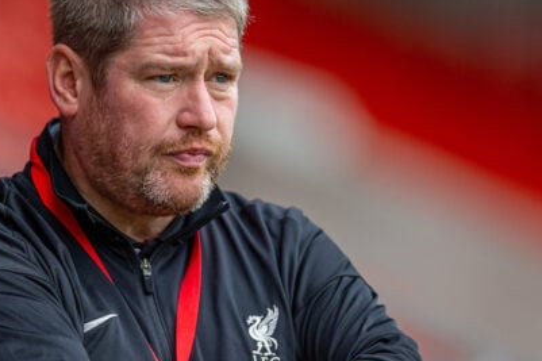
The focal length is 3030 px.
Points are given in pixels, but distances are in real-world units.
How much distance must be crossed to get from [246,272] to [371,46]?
13803mm

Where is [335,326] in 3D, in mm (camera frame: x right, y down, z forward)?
(112, 252, 5246)

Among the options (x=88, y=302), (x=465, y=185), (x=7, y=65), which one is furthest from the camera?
(x=465, y=185)

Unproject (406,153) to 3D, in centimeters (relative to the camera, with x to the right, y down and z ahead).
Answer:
(80, -16, 1790)

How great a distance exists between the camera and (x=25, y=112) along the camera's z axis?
46.4 feet

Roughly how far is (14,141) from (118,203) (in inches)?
296

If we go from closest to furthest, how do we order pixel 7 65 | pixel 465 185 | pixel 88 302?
pixel 88 302, pixel 7 65, pixel 465 185

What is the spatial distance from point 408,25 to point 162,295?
14.3 metres

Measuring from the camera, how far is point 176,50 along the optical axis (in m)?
5.03

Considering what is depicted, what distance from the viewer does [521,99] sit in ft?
60.4

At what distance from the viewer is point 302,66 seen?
699 inches

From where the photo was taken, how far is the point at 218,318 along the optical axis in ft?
16.9

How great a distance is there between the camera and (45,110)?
14279 millimetres

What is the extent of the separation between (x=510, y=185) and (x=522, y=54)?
1.42m

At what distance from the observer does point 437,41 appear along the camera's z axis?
1919cm

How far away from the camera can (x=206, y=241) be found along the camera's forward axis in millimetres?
5401

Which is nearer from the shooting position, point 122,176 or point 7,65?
point 122,176

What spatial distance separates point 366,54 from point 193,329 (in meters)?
13.9

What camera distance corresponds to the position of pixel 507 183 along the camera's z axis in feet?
57.4

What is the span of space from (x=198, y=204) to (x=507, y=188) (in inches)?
484

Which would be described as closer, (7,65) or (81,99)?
(81,99)

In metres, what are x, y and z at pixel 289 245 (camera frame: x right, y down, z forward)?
(0.03, 0.12, 5.41)
